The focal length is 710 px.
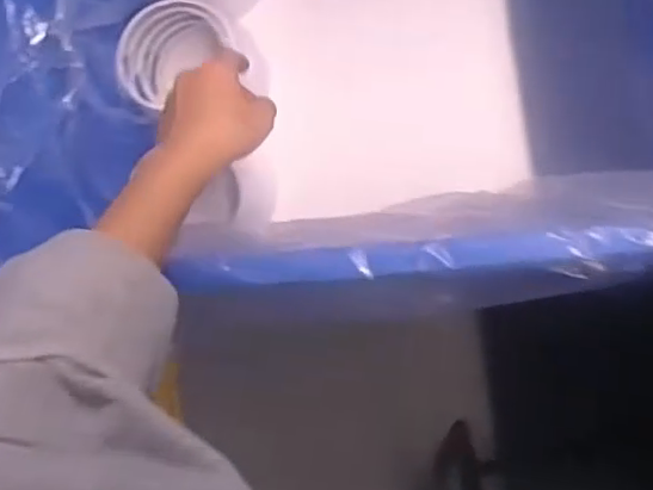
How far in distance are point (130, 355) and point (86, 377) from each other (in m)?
0.032

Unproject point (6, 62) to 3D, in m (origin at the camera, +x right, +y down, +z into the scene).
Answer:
(-0.229, -0.135, 0.524)

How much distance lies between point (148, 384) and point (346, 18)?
1.577 feet

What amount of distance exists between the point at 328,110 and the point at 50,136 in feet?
1.001

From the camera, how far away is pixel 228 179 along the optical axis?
2.048 ft

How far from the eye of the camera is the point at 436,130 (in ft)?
2.521

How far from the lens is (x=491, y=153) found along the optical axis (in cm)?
76.8

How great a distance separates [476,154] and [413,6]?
0.177 m

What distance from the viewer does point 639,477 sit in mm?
712

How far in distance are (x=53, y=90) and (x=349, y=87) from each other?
1.031 ft

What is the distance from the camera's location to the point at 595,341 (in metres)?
0.741

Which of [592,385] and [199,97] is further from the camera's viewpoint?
[592,385]

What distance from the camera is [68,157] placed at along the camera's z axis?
21.60 inches

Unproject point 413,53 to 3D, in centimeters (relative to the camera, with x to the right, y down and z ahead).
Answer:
(9.7, -21.3, 75.1)

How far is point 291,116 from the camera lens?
0.732 m

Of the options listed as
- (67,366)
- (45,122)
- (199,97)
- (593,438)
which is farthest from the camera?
(593,438)

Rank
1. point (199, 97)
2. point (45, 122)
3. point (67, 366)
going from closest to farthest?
point (67, 366) < point (199, 97) < point (45, 122)

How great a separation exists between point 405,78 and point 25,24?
383 mm

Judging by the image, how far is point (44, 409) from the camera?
32.6cm

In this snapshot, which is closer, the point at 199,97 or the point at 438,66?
the point at 199,97

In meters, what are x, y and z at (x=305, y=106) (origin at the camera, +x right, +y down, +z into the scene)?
(-0.021, -0.148, 0.736)

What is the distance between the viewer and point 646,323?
0.719 m

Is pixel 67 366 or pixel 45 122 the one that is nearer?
pixel 67 366
